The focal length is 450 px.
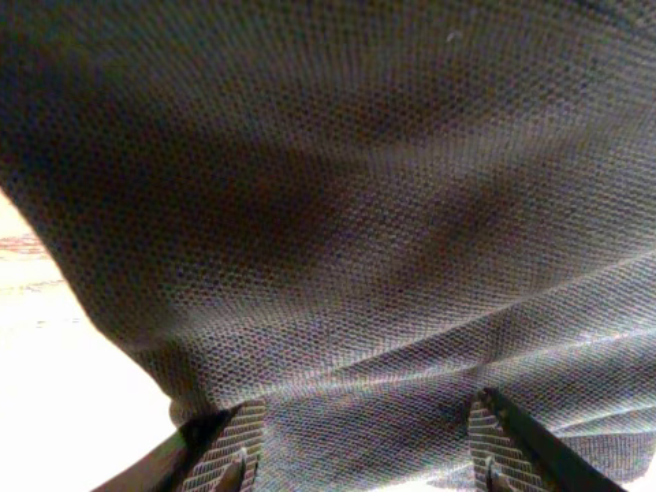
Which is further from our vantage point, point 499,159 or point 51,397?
point 51,397

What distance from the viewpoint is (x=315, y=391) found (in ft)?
0.29

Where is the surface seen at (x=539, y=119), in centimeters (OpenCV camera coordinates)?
(2.7, -1.6, 5.5)

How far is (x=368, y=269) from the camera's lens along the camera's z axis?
2.65 inches

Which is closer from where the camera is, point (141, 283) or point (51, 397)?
point (141, 283)

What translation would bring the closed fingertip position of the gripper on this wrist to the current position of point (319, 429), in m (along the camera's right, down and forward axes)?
(-0.010, 0.006, 0.002)

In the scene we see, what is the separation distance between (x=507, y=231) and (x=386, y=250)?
0.063 feet

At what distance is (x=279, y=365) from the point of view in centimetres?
7.4

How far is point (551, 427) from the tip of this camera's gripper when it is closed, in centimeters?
4.6

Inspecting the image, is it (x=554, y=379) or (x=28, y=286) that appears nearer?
(x=28, y=286)

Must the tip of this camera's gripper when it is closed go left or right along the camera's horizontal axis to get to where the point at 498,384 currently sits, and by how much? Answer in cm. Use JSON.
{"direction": "right", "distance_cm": 2.9}

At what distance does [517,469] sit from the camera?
0.07 meters

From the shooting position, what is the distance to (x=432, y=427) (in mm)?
98

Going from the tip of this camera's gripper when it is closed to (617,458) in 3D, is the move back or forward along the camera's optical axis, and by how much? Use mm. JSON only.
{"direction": "forward", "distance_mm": 23}

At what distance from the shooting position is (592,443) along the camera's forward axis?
0.11 meters

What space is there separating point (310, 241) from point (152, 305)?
24 millimetres

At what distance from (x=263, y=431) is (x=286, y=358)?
3.2cm

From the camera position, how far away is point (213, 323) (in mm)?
68

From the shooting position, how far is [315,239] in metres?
0.06

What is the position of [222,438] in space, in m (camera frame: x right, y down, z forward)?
(-0.017, 0.031, 0.073)

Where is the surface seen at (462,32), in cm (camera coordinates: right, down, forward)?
(1.5, -2.4, 4.8)

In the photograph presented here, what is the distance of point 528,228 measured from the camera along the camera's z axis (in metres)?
0.07

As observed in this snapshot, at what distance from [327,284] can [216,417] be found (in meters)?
0.03
